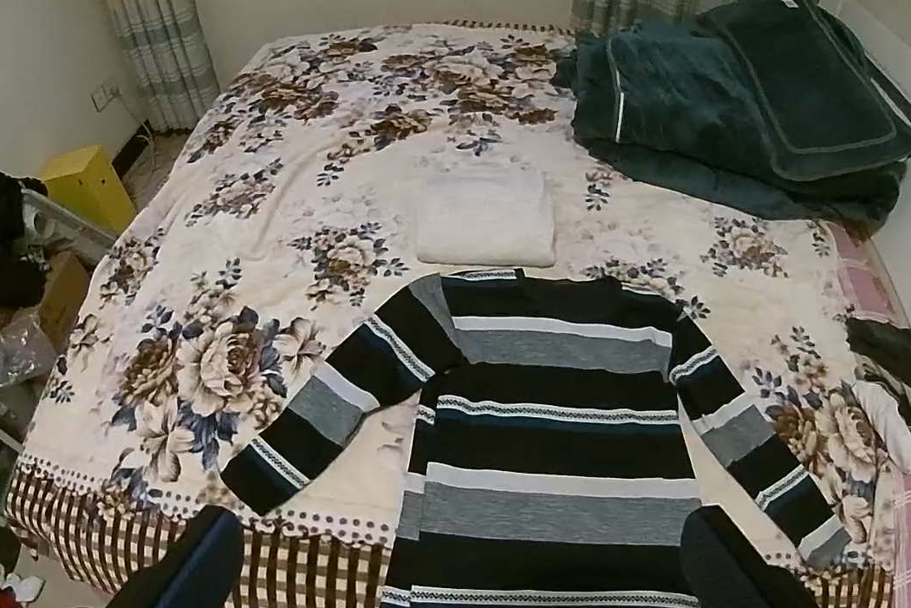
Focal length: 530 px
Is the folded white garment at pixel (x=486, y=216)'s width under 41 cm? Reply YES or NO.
YES
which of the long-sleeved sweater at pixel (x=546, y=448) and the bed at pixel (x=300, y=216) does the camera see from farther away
bed
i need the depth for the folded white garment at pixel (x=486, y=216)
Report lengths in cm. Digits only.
94.0
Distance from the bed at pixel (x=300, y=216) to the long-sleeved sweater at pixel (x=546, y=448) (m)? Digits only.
0.652
